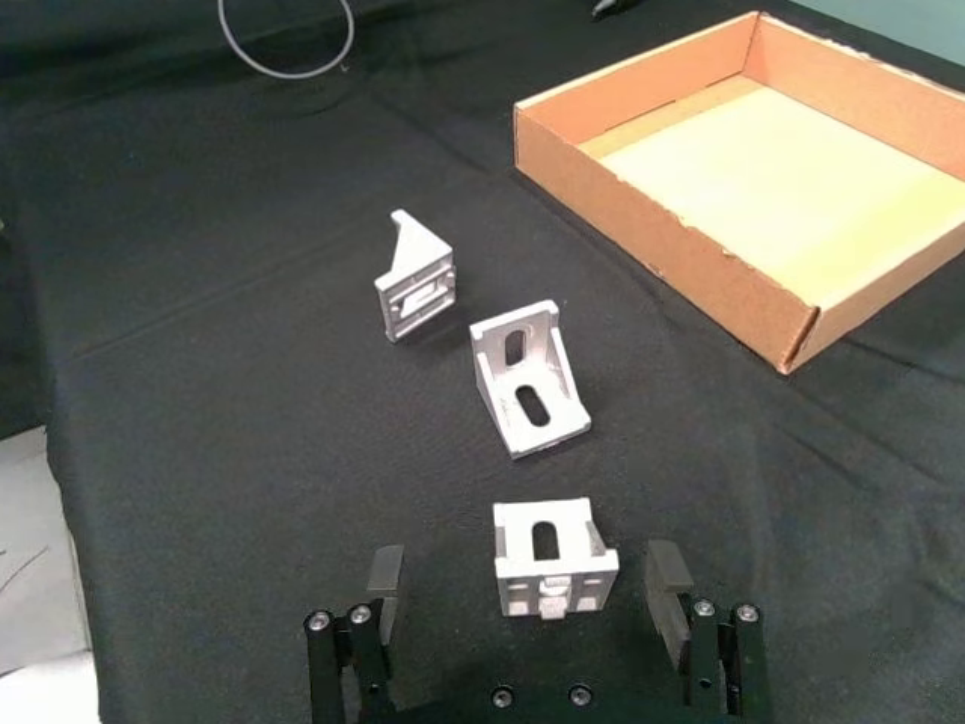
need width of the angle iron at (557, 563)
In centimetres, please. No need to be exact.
About 3 cm, judging by the image.
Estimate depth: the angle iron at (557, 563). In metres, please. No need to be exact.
Approximately 0.17 m.
